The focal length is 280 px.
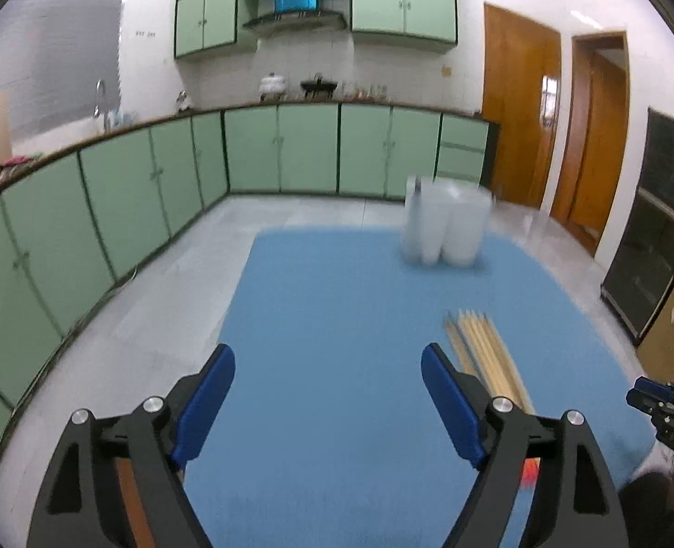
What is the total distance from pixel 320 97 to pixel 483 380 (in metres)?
2.304

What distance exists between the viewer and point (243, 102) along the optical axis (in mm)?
2242

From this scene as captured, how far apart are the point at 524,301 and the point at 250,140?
2.158 meters

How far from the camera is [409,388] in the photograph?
26.7cm

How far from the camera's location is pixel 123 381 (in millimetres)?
740

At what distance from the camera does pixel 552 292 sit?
1.331 feet

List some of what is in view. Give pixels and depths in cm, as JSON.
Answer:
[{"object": "blue cloth mat", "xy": [326, 323], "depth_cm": 34.5}, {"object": "white plastic two-compartment utensil holder", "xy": [443, 222], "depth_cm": 42.6}]

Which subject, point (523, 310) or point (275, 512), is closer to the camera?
point (275, 512)

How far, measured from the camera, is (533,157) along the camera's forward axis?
7.067ft

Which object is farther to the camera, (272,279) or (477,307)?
(272,279)

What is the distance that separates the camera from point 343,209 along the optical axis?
78.95 inches

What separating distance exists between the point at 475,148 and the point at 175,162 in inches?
81.44

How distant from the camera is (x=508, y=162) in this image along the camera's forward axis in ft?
7.380

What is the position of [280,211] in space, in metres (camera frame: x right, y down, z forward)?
(-0.399, -0.448, 1.962)

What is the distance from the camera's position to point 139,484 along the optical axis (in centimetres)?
3.7

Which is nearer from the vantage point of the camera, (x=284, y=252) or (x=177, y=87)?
(x=284, y=252)

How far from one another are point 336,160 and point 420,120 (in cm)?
70.1

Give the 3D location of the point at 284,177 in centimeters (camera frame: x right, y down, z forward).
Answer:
(-40.9, -76.5, 213.1)
